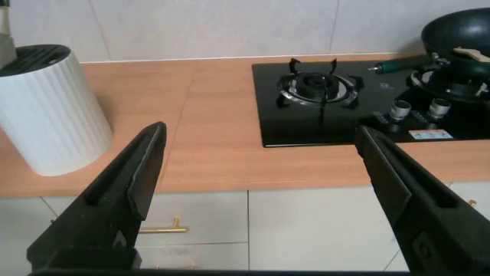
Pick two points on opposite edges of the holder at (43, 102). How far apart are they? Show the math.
Actual size ≈ 23.2 cm
Opposite edges: (16, 47), (77, 169)
Apparent size = √((77 − 16)² + (169 − 47)²) = 136 px
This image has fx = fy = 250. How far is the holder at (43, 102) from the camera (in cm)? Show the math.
Distance from the camera = focal length × actual size / apparent size = 250 × 23.2 / 136 = 42.6 cm
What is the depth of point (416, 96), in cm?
64.2
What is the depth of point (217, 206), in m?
0.47
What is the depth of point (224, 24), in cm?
82.0
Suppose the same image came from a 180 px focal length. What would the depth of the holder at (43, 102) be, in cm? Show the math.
Distance from the camera = focal length × actual size / apparent size = 180 × 23.2 / 136 = 30.7 cm
